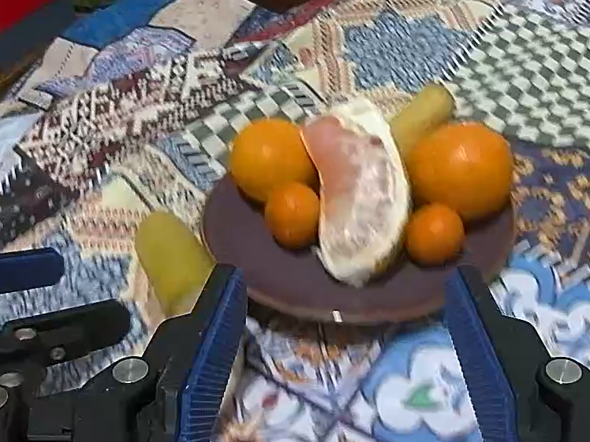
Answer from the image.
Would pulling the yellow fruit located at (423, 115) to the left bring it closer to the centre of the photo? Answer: Yes.
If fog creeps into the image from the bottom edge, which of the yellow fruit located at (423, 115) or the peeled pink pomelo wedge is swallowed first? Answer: The peeled pink pomelo wedge.
